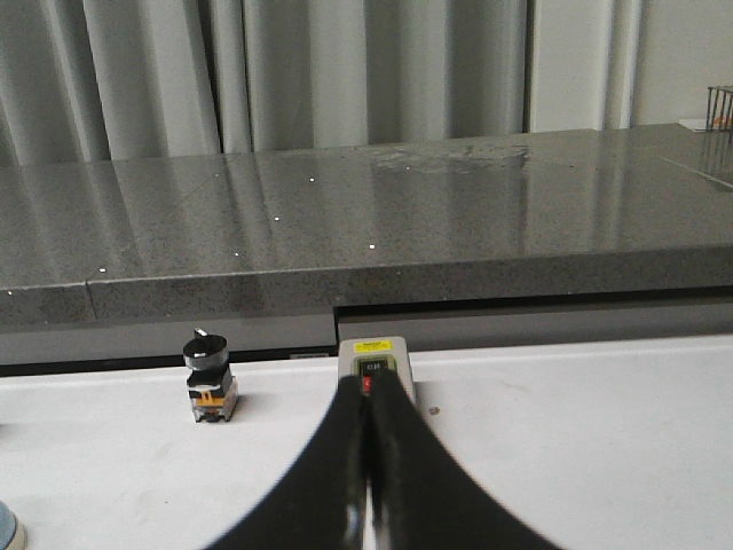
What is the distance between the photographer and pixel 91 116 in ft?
3.444

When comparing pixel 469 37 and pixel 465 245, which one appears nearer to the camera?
pixel 465 245

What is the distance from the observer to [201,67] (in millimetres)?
1004

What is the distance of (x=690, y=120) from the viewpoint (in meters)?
1.036

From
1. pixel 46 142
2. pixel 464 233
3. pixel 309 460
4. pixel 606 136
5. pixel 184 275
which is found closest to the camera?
pixel 309 460

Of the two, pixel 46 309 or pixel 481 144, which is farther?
pixel 481 144

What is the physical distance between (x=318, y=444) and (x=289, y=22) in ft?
3.408

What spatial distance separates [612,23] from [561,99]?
142mm

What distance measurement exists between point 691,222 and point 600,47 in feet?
1.840

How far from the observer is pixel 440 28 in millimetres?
979

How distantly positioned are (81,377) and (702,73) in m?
1.086

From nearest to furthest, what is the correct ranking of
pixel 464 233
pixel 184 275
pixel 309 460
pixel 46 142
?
pixel 309 460, pixel 184 275, pixel 464 233, pixel 46 142

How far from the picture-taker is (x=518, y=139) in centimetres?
101.5

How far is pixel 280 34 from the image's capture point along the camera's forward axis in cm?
100.4

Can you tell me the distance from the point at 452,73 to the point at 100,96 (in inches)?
25.03

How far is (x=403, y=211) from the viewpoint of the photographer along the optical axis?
0.660 m

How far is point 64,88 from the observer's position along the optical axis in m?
1.044

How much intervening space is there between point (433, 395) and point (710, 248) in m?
0.274

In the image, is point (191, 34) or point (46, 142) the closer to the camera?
point (191, 34)

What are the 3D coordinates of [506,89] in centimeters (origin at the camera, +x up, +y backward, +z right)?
(31.4, -103.6, 26.3)

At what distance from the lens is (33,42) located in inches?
40.23

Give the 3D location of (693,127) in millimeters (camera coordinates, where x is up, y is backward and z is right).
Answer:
(232, -987, 573)

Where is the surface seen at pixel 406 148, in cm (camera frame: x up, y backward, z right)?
(20.2, -100.7, 7.7)
